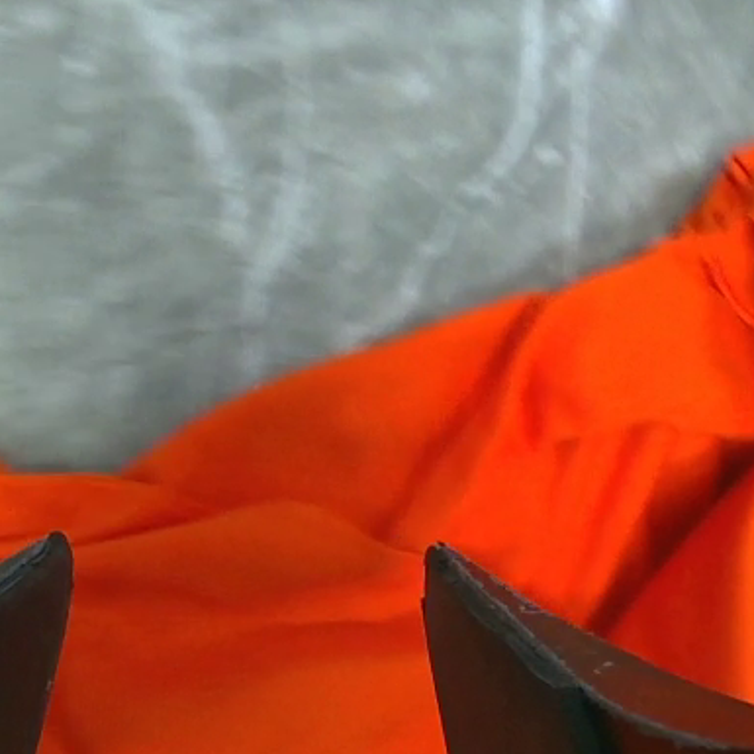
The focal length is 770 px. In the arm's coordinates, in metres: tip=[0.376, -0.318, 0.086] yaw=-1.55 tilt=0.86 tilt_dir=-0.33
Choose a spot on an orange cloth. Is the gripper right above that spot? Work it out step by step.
Orange cloth: pixel (659, 443)
Going straight down, the gripper lands at: (178, 521)
Gap right in the picture ≈ 0.161 m
Gap up in the picture ≈ 0.019 m
Picture right, in the arm's axes = (cos(yaw), sin(yaw)) = (cos(-1.55), sin(-1.55)) = (0.021, -1.000)
Picture up, in the arm's axes = (-sin(yaw), cos(yaw)) = (1.000, 0.021)
Move = gap right × picture right + gap up × picture up = 0.161 × (0.021, -1.000) + 0.019 × (1.000, 0.021) = (0.022, -0.161) m
New position = tip + move = (0.376, -0.318) + (0.022, -0.161) = (0.398, -0.479) m
Distance to move = √(0.022² + (-0.161)²) = 0.162 m
Lined up (within 0.02 m)? 0.162 ≥ 0.02, so no
